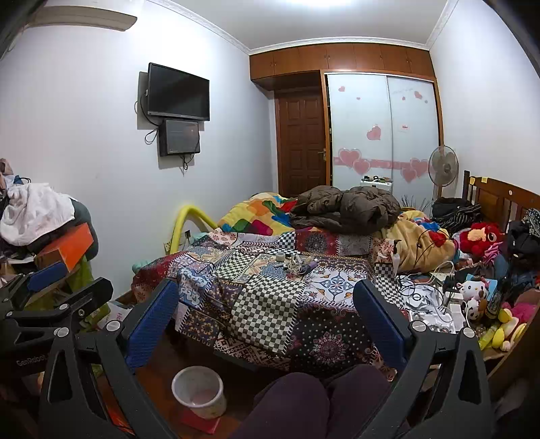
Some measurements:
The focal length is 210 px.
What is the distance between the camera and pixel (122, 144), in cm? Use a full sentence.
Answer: From where the picture was taken, pixel (122, 144) is about 109 centimeters away.
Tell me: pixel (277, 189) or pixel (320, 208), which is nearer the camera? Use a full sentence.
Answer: Looking at pixel (277, 189) and pixel (320, 208), the camera sits closer to pixel (320, 208).
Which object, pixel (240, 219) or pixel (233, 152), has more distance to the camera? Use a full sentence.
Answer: Between pixel (240, 219) and pixel (233, 152), the object deeper in the scene is pixel (233, 152).
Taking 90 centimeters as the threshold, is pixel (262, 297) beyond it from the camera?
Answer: no
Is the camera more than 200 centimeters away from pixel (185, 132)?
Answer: no
